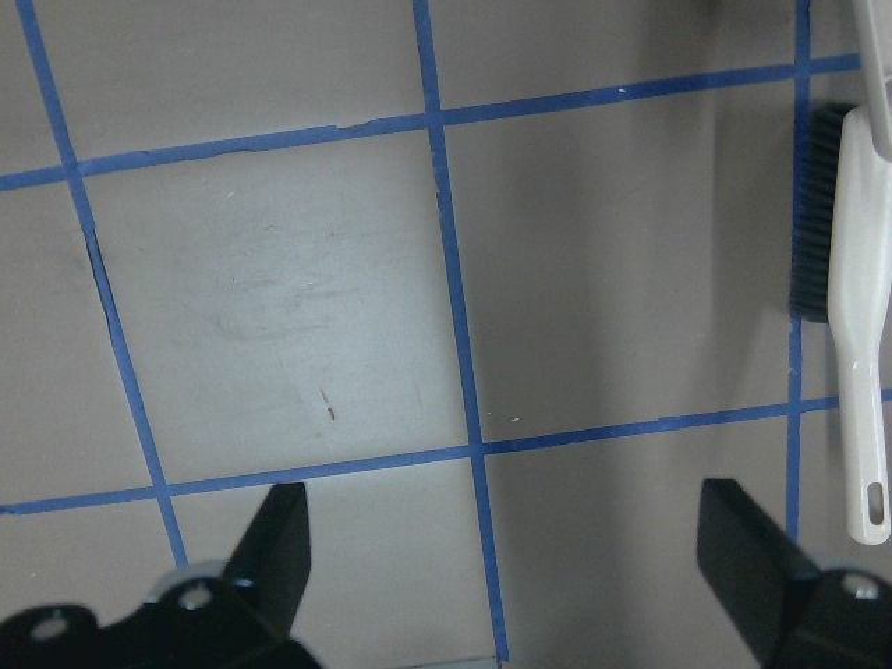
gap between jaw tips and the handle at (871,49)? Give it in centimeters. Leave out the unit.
34.3
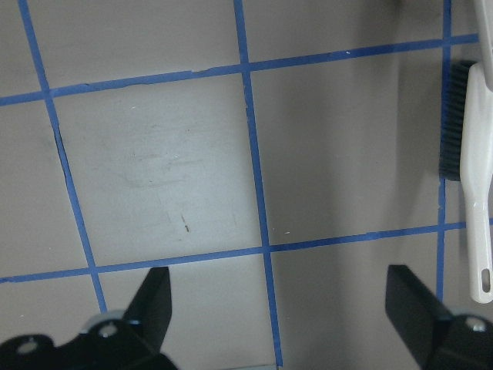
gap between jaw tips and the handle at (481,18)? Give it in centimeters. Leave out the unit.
35.4
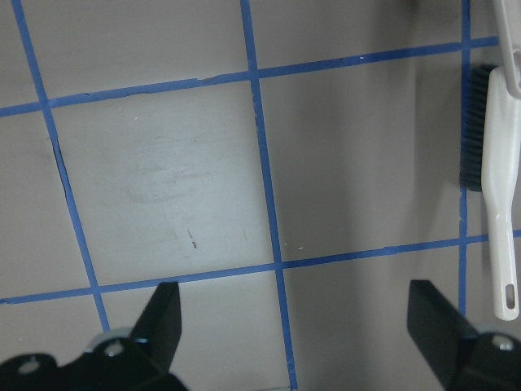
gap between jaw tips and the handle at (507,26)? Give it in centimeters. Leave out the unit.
34.9
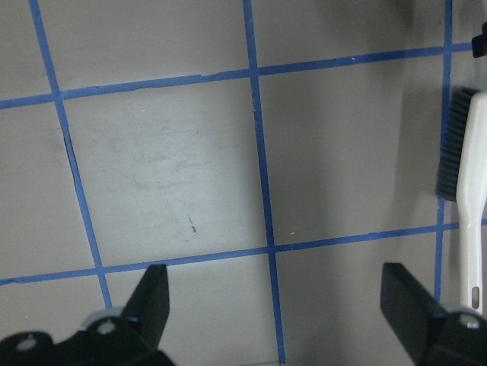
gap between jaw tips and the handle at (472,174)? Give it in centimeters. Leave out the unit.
37.0
